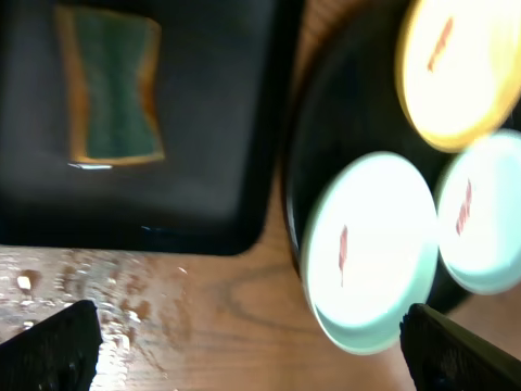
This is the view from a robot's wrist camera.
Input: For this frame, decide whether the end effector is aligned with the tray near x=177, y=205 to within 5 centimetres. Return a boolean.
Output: false
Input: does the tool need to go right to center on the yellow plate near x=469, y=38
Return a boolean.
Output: true
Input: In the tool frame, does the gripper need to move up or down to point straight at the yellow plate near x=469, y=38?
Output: up
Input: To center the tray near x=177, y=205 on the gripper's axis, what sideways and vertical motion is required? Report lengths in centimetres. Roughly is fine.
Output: 6 left, 5 down
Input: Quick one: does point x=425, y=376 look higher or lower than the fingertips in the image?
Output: lower
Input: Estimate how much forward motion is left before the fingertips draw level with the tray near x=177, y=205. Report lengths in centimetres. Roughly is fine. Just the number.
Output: 17
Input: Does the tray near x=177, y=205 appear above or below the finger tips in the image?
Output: above
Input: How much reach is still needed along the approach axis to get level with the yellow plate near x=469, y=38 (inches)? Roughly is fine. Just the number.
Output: 13
